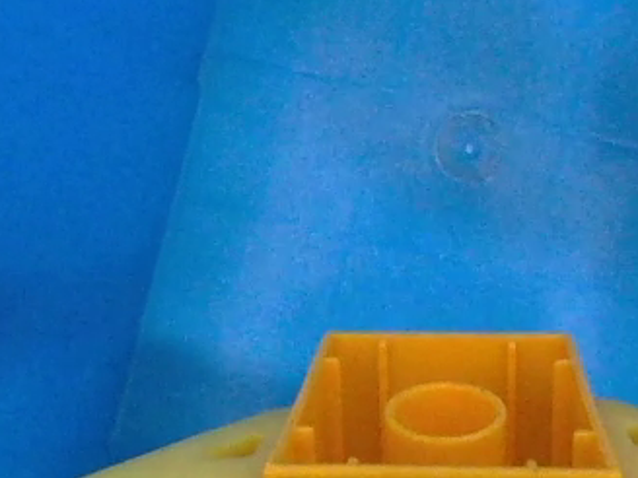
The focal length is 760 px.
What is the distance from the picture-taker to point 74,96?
126 mm

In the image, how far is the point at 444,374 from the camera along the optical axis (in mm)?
96

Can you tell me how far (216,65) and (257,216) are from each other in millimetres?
36

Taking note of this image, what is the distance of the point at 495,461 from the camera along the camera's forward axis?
0.267ft

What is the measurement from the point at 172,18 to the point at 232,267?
56mm

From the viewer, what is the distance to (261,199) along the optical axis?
17.5 cm

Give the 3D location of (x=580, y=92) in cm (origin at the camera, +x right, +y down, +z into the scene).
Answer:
(6.0, -3.3, 16.5)

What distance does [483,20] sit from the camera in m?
0.17

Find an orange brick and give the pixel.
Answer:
(442,467)

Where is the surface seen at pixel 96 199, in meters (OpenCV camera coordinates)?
(-0.039, -0.008, 0.143)

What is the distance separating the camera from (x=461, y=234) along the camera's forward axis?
6.67 inches

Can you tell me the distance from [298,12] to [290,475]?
12.6cm

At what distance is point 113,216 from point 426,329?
7.0 cm

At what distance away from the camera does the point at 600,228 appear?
16.5 cm

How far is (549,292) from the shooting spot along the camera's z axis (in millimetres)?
167

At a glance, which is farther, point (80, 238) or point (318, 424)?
point (80, 238)

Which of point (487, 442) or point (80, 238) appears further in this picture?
point (80, 238)

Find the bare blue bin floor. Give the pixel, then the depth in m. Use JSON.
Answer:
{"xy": [471, 78], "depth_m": 0.168}

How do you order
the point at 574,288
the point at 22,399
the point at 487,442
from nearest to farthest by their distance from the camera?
1. the point at 487,442
2. the point at 22,399
3. the point at 574,288
